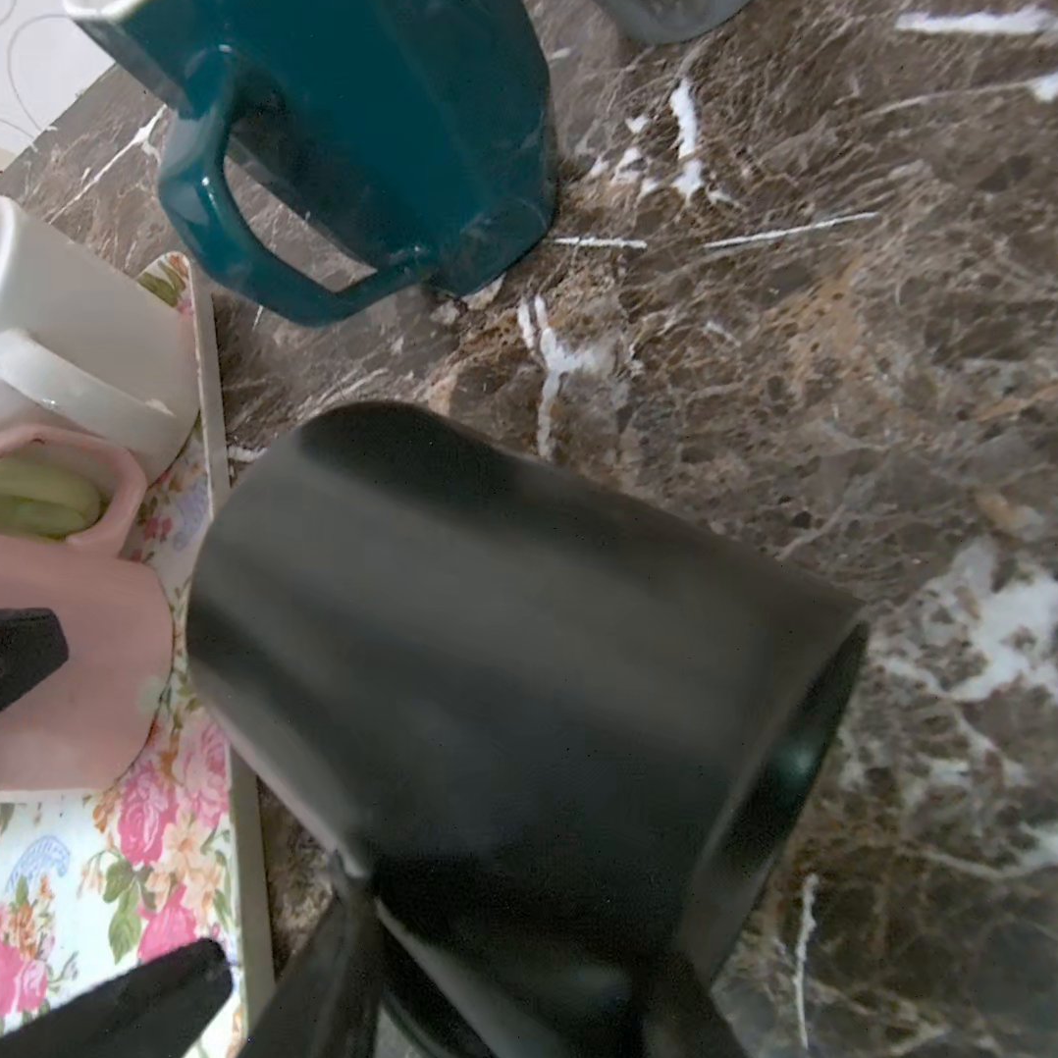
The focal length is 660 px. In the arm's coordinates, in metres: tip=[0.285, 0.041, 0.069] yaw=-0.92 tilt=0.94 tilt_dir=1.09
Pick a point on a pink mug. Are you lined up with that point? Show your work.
Pink mug: at (109, 662)
Where the gripper would land, going straight down: (491, 905)
Error right in the image: about -0.157 m
Error up in the image: about 0.049 m
Image right, in the arm's axes = (cos(yaw), sin(yaw)) = (cos(-0.92), sin(-0.92)) = (0.606, -0.796)
Image up, in the arm's axes = (-sin(yaw), cos(yaw)) = (0.796, 0.606)
Move = error right * image right + error up * image up = -0.157 * (0.606, -0.796) + 0.049 * (0.796, 0.606) = (-0.056, 0.155) m
New position = tip + move = (0.285, 0.041) + (-0.056, 0.155) = (0.229, 0.196) m
Length of the move = sqrt((-0.056)^2 + 0.155^2) = 0.165 m
Lined up (within 0.02 m)? 0.165 >= 0.02, so no
